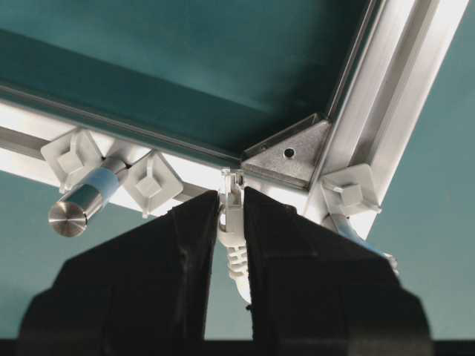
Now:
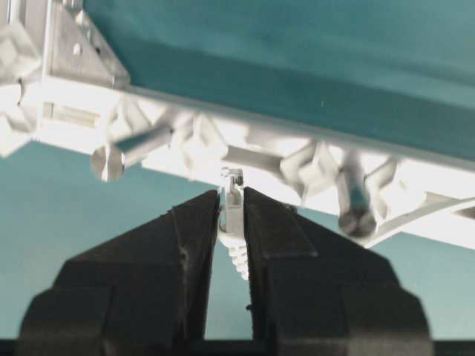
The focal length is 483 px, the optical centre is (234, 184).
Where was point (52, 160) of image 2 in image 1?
out of view
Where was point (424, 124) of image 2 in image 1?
[27, 65]
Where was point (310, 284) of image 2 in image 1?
on the gripper
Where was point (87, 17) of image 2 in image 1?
out of view
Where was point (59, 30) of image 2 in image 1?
out of view
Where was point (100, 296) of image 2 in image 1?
on the gripper
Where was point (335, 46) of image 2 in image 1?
out of view
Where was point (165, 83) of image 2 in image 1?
out of view
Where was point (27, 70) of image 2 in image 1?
out of view
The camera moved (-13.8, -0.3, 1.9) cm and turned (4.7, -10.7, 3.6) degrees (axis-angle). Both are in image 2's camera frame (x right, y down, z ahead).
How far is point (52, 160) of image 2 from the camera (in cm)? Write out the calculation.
Same point in image 1: out of view, so can't triangulate
Depth: about 25.5 cm
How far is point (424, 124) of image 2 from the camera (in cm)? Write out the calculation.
Same point in image 1: (27, 65)
Lens distortion: small
With the camera's turn undone = (27, 65) rotated by (-4.7, 10.7, -3.6) degrees = (124, 122)
Disparity in x = 124 - 424 = -300 px
Pixels from centre = 124 - 234 = -110 px
Depth = (focal length * move right - pixels from centre * move ahead) / disparity = (483 * (-13.8) - (-110) * 1.9) / (-300) = (-6665.4 - (-209)) / (-300) = -6456.4 / (-300) = 21.5 cm
